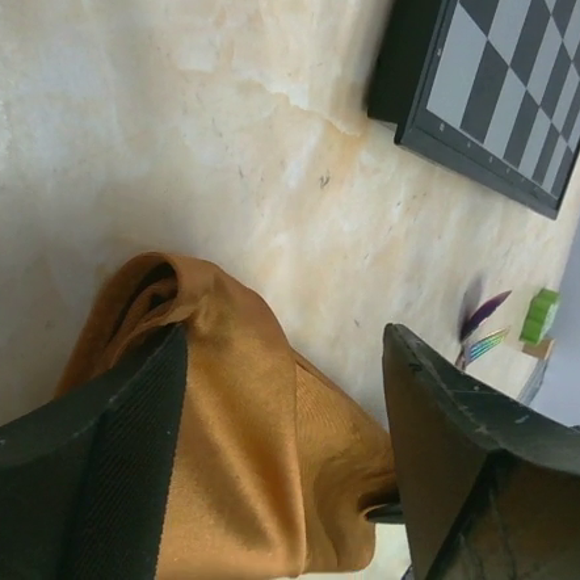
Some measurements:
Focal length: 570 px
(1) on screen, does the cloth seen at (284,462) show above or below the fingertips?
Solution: In the 2D image, the cloth seen at (284,462) is below the fingertips.
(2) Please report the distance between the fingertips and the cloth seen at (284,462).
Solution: Something like 0.067 m.
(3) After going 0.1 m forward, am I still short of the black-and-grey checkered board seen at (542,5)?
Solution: yes
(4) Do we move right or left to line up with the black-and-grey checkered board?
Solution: Right.
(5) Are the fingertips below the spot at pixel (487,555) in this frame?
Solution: No.
